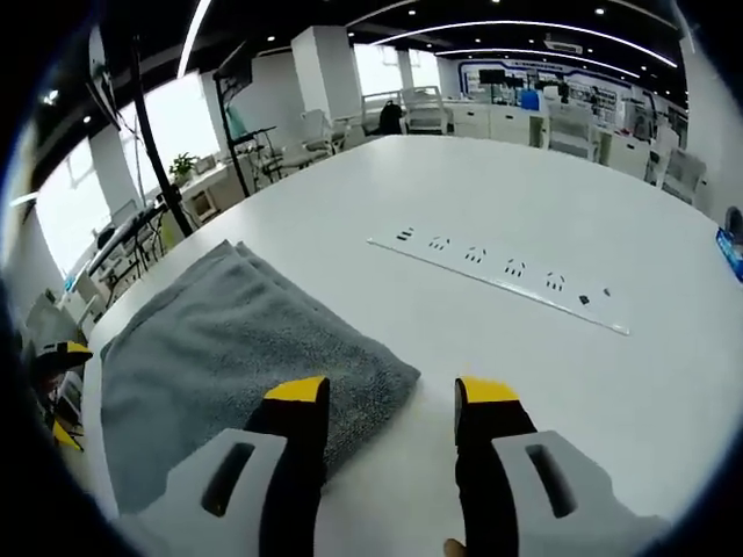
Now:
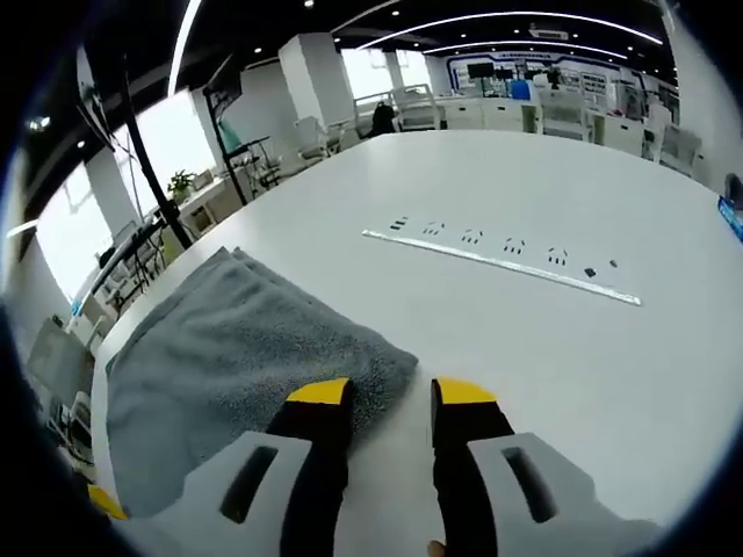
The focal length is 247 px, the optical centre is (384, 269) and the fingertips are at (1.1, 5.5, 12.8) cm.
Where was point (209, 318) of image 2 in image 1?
[212, 316]
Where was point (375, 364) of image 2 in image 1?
[383, 376]
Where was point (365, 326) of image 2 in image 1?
[373, 339]
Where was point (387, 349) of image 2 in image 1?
[393, 362]
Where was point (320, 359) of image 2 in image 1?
[327, 366]
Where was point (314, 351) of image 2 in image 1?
[321, 358]
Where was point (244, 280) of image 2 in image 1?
[248, 279]
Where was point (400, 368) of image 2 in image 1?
[405, 380]
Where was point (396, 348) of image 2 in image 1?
[401, 362]
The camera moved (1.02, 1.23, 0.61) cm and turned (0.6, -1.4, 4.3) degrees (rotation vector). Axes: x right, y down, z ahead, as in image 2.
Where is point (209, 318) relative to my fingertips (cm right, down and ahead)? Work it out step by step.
Same point in image 1: (212, 316)
Lens distortion: too large to triangulate
Depth ≈ 21.0 cm
Right of the camera ≈ -18.6 cm
Down from the camera ≈ 5.2 cm
Offset = (right, down, depth) - fingertips = (-18.6, 5.2, 21.0) - (1.1, 5.5, 12.8) = (-19.7, -0.3, 8.2) cm
Between the fingers? no
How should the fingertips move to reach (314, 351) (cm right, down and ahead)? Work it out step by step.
Same point in image 1: (321, 358)
Lens distortion: too large to triangulate
Depth ≈ 15.5 cm
Right of the camera ≈ -4.7 cm
Down from the camera ≈ 5.5 cm
Offset = (right, down, depth) - fingertips = (-4.7, 5.5, 15.5) - (1.1, 5.5, 12.8) = (-5.8, 0.0, 2.7) cm
Between the fingers? no
